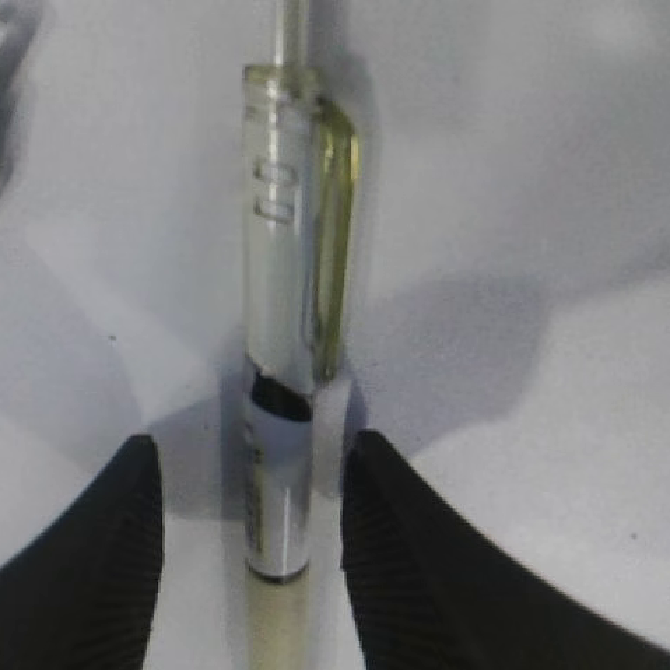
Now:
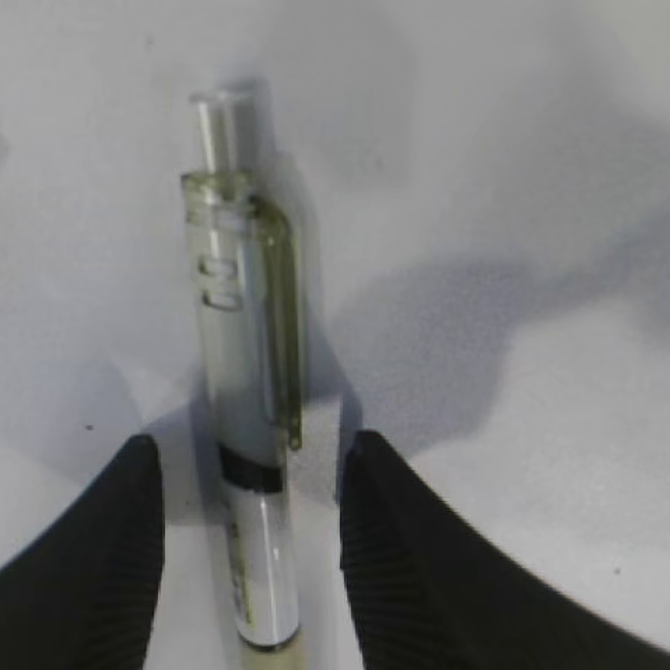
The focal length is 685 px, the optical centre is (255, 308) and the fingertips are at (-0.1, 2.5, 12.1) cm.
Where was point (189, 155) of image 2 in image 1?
[255, 45]
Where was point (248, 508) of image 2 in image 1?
[271, 437]
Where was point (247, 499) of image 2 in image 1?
[272, 427]
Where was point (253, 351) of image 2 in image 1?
[300, 271]
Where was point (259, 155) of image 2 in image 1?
[330, 54]
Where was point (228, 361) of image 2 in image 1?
[273, 278]
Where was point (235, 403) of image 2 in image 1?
[275, 324]
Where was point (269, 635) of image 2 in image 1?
[278, 567]
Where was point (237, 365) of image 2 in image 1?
[281, 282]
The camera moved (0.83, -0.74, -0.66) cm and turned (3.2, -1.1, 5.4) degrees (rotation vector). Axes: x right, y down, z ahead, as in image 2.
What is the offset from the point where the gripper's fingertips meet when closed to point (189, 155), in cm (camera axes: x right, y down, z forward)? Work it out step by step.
In image 1: (255, 45)
Lens distortion: small
With the camera's turn undone = (255, 45) rotated by (-3.2, 1.1, -5.4) degrees = (246, 89)
Shift in y = 89 − 155 = -66 px
Pixels from centre = 89 − 308 = -219 px
Depth = (focal length × move down − pixels from centre × move ahead) ÷ shift = (685 × (-0.74) − (-219) × (-0.66)) ÷ (-66) = (-506.9 − 144.54) ÷ (-66) = -651.44 ÷ (-66) = 9.9 cm
Right of the camera = (x − centre x) × depth ÷ focal length = (189 − 255) × 9.9 ÷ 685 = -1.0 cm
Down from the camera = (y − centre y) × depth ÷ focal length = (155 − 308) × 9.9 ÷ 685 = -2.2 cm
From the fingertips = (right, down, depth) − fingertips = (-1.0, -2.2, 9.9) − (-0.1, 2.5, 12.1) = (-0.9, -4.7, -2.2) cm
Between the fingers? no
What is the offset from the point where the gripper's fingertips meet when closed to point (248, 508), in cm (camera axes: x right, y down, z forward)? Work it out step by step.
In image 1: (271, 437)
Lens distortion: small
With the camera's turn undone = (271, 437) rotated by (-3.2, 1.1, -5.4) degrees = (298, 474)
Shift in x = 298 − 248 = 50 px
Pixels from centre = 298 − 255 = 43 px
Depth = (focal length × move right − pixels from centre × move ahead) ÷ shift = (685 × 0.83 − 43 × (-0.66)) ÷ 50 = (568.55 − (-28.38)) ÷ 50 = 596.93 ÷ 50 = 11.9 cm
Right of the camera = (x − centre x) × depth ÷ focal length = (248 − 255) × 11.9 ÷ 685 = -0.1 cm
Down from the camera = (y − centre y) × depth ÷ focal length = (508 − 308) × 11.9 ÷ 685 = 3.5 cm
From the fingertips = (right, down, depth) − fingertips = (-0.1, 3.5, 11.9) − (-0.1, 2.5, 12.1) = (0.0, 1.0, -0.2) cm
Between the fingers? yes
